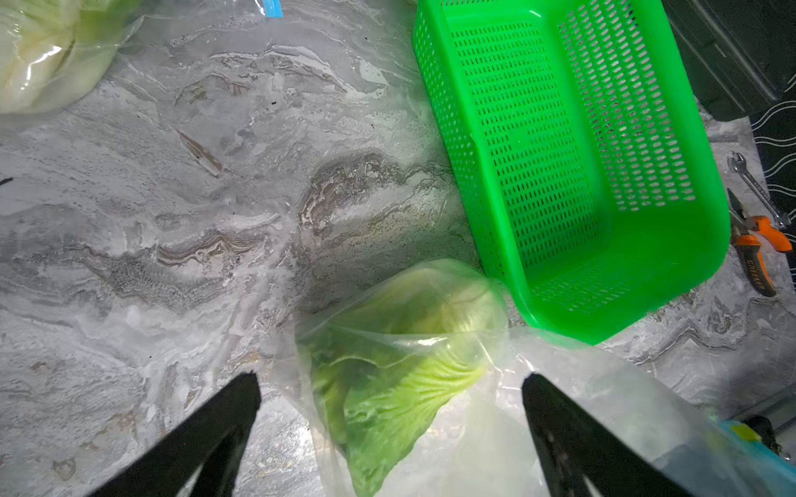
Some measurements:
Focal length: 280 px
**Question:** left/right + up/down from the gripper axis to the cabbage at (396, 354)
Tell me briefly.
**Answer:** Move 0.3 cm right and 7.3 cm down.

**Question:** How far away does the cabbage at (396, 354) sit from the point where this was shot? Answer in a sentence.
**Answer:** The estimated depth of the cabbage at (396, 354) from the camera is 19.9 cm.

